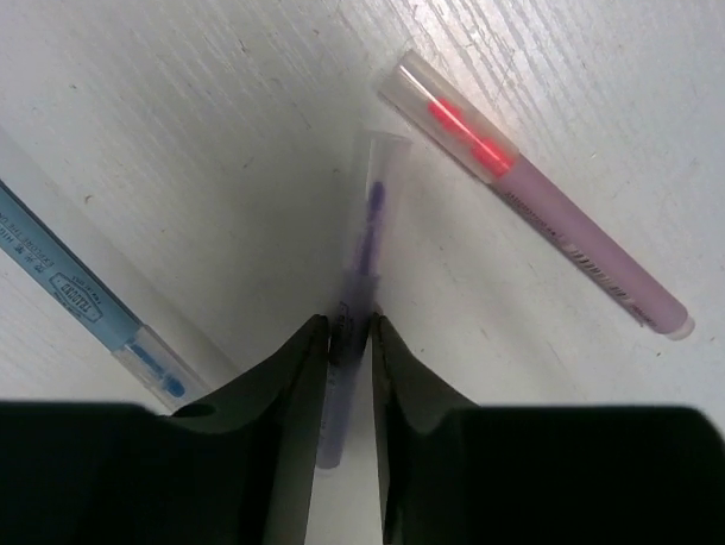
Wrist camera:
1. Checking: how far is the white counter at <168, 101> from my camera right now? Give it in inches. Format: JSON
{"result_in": 4.8}
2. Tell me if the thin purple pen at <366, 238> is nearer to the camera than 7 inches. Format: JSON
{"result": true}
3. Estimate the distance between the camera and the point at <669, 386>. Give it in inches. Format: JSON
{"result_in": 6.3}
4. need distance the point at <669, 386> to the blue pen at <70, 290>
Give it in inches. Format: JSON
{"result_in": 7.9}
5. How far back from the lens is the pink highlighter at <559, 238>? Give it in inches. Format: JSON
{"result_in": 5.4}
